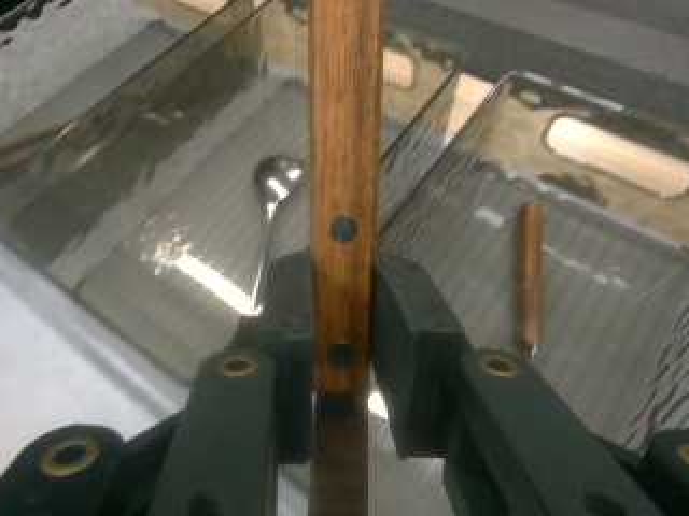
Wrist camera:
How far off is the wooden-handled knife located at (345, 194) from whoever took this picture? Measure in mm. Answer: 84
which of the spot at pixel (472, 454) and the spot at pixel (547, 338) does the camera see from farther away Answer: spot at pixel (547, 338)
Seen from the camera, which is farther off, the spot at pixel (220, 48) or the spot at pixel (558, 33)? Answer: spot at pixel (558, 33)
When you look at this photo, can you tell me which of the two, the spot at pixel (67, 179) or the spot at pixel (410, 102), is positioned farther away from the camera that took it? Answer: spot at pixel (410, 102)
